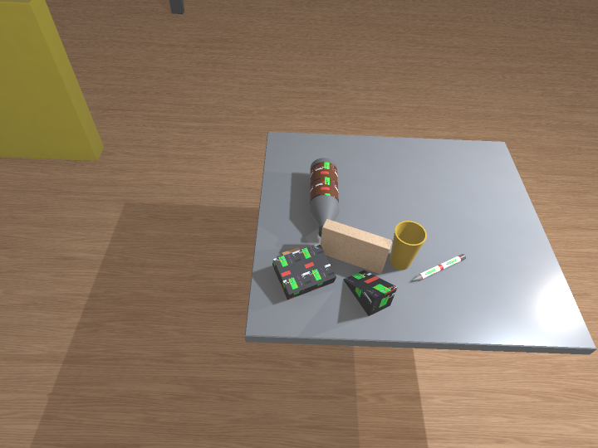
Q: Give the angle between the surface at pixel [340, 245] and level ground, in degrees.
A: 90
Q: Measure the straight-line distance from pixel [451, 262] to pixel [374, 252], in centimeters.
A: 19
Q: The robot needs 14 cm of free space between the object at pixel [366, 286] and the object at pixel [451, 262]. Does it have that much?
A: no
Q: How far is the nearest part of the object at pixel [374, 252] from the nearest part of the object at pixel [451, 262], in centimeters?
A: 7
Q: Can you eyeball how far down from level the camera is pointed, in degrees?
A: 50
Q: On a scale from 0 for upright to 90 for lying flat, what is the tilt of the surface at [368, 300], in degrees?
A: 0
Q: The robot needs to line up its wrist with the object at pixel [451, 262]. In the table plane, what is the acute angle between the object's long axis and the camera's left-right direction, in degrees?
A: 28
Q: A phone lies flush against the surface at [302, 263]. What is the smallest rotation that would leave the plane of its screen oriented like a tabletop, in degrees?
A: 12
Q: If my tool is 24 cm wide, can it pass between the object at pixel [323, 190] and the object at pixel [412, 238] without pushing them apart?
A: no
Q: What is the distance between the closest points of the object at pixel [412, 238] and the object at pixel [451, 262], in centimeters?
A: 3
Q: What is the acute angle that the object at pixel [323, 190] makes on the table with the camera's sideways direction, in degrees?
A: 89
